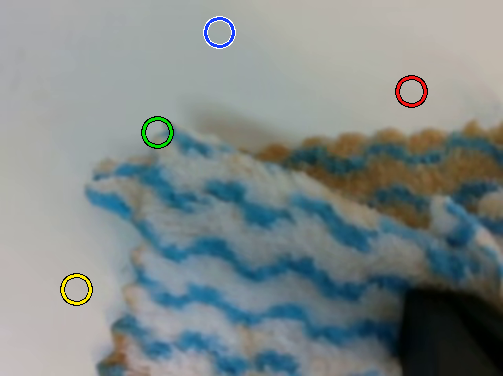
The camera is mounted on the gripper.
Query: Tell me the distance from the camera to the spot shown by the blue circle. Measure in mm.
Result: 143 millimeters, roughly.
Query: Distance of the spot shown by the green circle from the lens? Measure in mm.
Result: Somewhere near 143 millimeters.
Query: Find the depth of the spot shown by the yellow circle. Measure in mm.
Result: Close to 144 millimeters.
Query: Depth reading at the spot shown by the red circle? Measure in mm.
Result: Its depth is about 133 millimeters.
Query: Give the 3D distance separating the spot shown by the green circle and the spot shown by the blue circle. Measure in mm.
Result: I'd say 35 millimeters.
